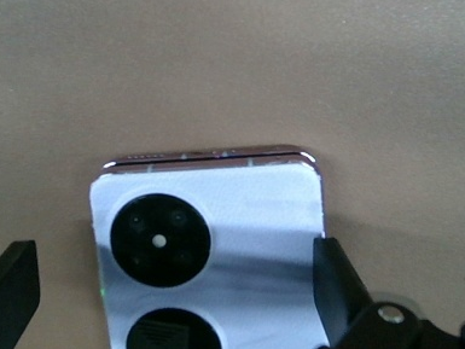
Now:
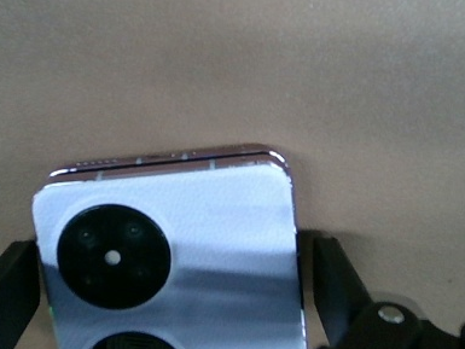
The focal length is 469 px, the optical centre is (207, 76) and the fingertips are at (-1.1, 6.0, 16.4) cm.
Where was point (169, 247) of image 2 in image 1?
[209, 234]
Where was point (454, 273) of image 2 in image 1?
out of view
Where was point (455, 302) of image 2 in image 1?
out of view
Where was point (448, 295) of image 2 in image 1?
[464, 292]
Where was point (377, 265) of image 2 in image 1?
[397, 260]
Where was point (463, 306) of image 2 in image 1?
out of view
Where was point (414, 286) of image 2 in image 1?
[432, 282]
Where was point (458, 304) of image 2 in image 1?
out of view
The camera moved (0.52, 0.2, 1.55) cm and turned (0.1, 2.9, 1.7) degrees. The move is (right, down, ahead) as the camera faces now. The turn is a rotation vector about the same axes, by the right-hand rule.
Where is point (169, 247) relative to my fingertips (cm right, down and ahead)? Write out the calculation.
In image 1: (209, 234)
Lens distortion: small
Corrected for the turn = (209, 234) rotated by (-0.1, -2.9, -1.7) degrees = (190, 235)
Disparity in x = 190 - 169 = 21 px
Pixels from centre = 190 - 207 = -17 px
Depth = (focal length × move right - pixels from centre × move ahead) / disparity = (469 × 0.52 - (-17) × 1.55) / 21 = (243.88 - (-26.35)) / 21 = 270.23 / 21 = 12.9 cm
Right of the camera = (x - centre x) × depth / focal length = (169 - 207) × 12.9 / 469 = -1.0 cm
Down from the camera = (y - centre y) × depth / focal length = (247 - 76) × 12.9 / 469 = 4.7 cm
Offset = (right, down, depth) - fingertips = (-1.0, 4.7, 12.9) - (-1.1, 6.0, 16.4) = (0.1, -1.3, -3.5) cm
If I closed now, would that point be between the fingertips? maybe
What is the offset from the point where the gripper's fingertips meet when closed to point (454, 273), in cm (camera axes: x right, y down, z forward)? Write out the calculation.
In image 1: out of view, so can't triangulate
Estimated depth ≈ 14.4 cm
Right of the camera = (x - centre x) × depth / focal length = (454 - 207) × 14.4 / 469 = 7.6 cm
Down from the camera = (y - centre y) × depth / focal length = (273 - 76) × 14.4 / 469 = 6.0 cm
Offset = (right, down, depth) - fingertips = (7.6, 6.0, 14.4) - (-1.1, 6.0, 16.4) = (8.7, 0.0, -2.0) cm
If I closed now, would that point be between the fingertips? no
